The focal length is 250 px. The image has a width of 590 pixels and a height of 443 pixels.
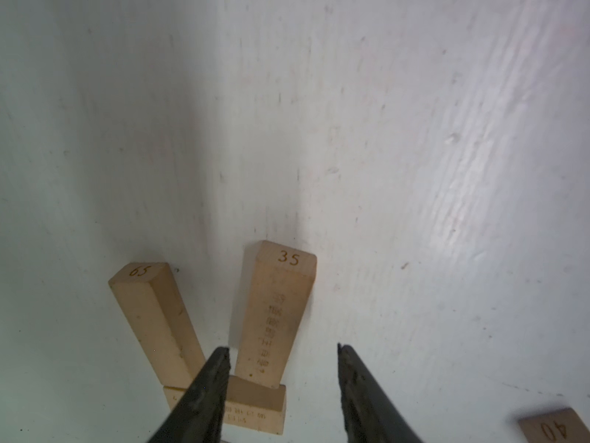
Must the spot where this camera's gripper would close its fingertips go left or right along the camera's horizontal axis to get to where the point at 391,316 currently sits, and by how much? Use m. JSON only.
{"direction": "right", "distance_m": 0.047}

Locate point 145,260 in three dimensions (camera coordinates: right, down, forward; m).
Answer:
(-0.076, 0.019, 0.123)

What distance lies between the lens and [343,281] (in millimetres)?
110

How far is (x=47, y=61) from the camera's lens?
0.087 m

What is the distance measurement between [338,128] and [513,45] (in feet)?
0.160

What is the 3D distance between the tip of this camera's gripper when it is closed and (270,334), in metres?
0.018

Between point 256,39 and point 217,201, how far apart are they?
0.056 metres

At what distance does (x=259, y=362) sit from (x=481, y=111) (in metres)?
0.128

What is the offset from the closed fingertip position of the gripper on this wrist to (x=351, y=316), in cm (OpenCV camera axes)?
(3.0, -0.7, 2.3)

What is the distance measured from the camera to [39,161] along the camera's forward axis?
0.349ft

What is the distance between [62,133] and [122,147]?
1.08 inches

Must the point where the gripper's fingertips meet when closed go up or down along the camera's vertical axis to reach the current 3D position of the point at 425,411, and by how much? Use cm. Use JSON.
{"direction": "down", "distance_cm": 4.8}

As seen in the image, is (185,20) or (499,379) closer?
(185,20)

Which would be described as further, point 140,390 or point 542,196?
point 140,390

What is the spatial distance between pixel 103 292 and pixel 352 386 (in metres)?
0.143

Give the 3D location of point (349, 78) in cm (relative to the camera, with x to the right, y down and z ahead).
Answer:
(1.7, -4.1, 7.6)

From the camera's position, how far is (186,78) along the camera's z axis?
83 mm

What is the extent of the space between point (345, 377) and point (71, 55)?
0.142 meters

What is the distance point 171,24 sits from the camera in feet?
0.251

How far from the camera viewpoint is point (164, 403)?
187mm

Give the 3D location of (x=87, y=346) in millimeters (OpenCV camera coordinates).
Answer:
(-145, 81, 168)

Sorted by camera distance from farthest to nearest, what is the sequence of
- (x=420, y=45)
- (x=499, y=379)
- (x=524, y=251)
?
(x=499, y=379), (x=524, y=251), (x=420, y=45)

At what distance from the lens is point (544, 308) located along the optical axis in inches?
3.98

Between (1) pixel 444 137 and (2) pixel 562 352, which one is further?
(2) pixel 562 352

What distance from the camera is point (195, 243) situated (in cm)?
11.4

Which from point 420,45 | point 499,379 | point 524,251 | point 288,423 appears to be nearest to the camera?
point 420,45

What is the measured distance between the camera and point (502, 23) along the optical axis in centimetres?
6.6
